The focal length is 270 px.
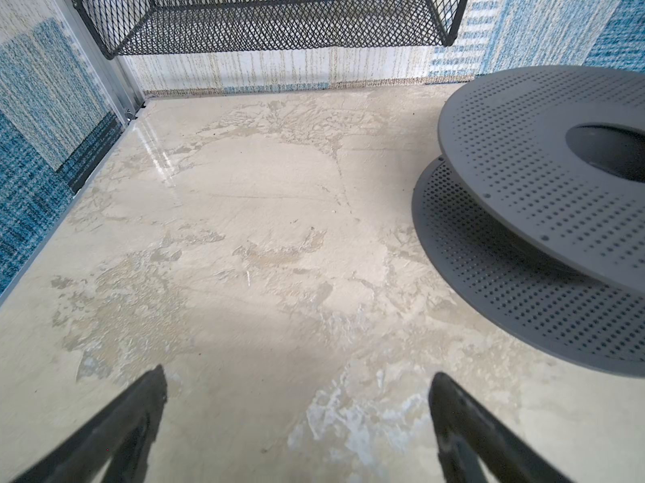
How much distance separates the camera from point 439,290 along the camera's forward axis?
193 millimetres

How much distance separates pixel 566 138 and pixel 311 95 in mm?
262

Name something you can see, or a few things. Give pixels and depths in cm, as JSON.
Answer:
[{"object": "grey perforated spool", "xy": [552, 188], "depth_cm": 15.3}]

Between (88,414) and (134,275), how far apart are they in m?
0.086

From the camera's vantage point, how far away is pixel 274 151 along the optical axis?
11.15 inches

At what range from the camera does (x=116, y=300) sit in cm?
18.4

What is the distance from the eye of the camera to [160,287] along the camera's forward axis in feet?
0.625

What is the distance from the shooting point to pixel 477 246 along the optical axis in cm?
21.1

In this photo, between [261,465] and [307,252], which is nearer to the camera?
[261,465]

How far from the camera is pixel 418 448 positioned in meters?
0.143

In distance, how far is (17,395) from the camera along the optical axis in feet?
0.487

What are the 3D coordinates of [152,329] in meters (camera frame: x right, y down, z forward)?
(-0.115, 0.055, 0.173)

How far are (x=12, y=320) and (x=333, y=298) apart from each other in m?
0.230

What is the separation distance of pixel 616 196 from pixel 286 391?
0.194m

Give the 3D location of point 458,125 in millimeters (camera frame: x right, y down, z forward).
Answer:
(89, -72, 187)

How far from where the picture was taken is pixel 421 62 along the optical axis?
1.242 feet

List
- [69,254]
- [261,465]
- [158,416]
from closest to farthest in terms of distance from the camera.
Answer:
[158,416] < [261,465] < [69,254]

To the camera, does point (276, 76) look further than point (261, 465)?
Yes
